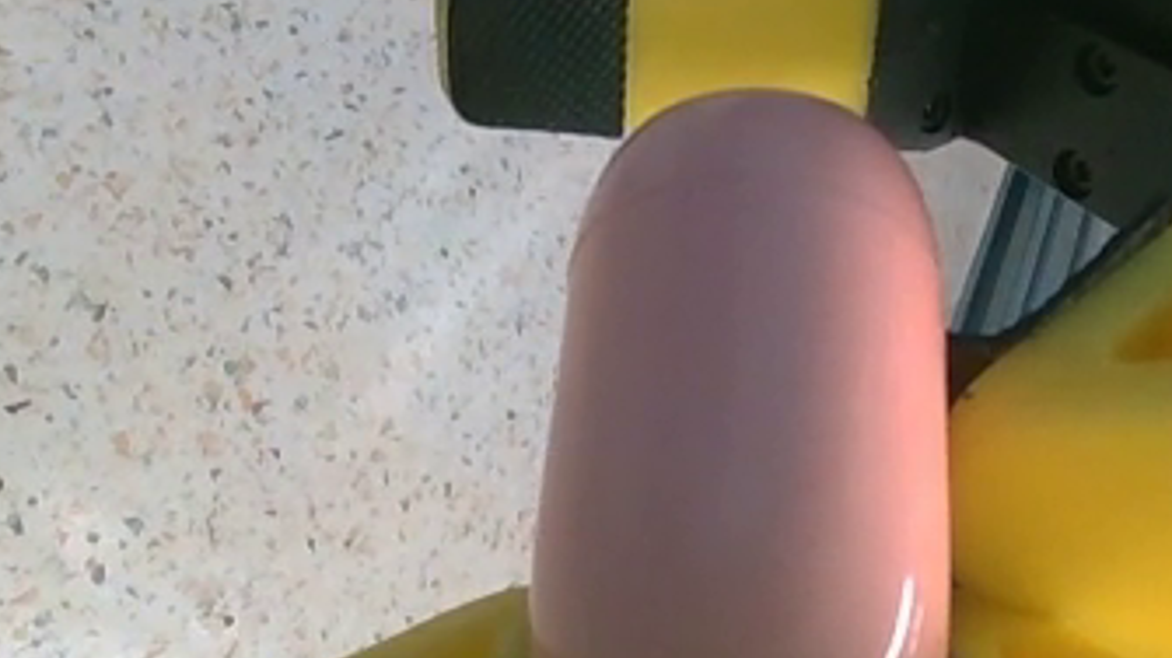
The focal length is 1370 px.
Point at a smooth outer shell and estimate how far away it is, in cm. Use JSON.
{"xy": [746, 558], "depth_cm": 6.0}
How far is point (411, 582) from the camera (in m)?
0.28
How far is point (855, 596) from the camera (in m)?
0.06
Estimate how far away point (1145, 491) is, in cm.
7.8
